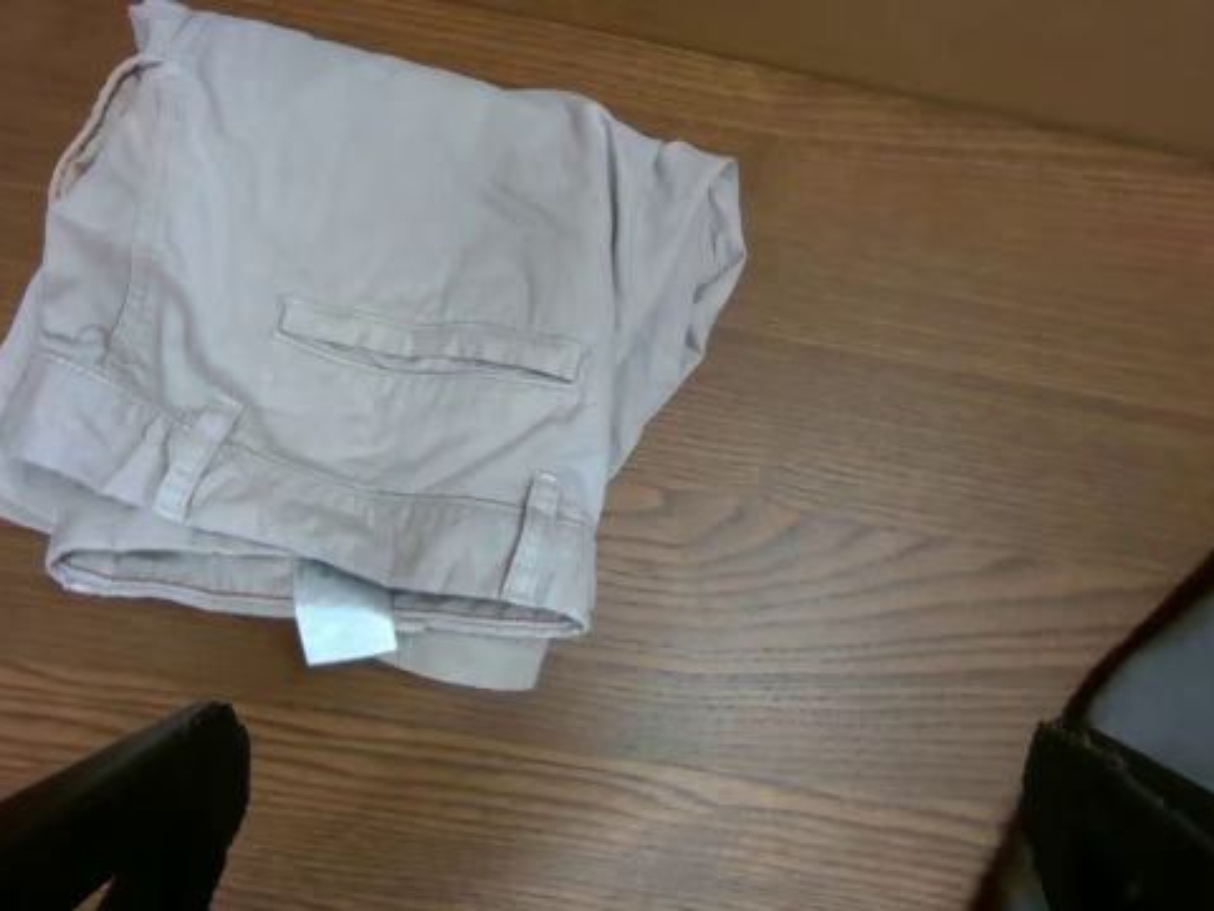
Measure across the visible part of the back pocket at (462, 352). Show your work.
Actual size ≈ 13.4 cm
Opposite edges: (276, 325), (579, 370)
Size in pixels = √((579 - 276)² + (370 - 325)²) = 306 px
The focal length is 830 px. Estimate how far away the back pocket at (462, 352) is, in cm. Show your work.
Distance = focal length · actual size / size in pixels = 830 · 13.4 / 306 = 36.3 cm
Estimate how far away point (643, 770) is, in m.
0.358
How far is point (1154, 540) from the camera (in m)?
0.416
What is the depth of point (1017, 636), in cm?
39.4
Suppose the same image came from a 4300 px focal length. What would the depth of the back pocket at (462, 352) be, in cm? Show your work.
Distance = focal length · actual size / size in pixels = 4300 · 13.4 / 306 = 188.3 cm
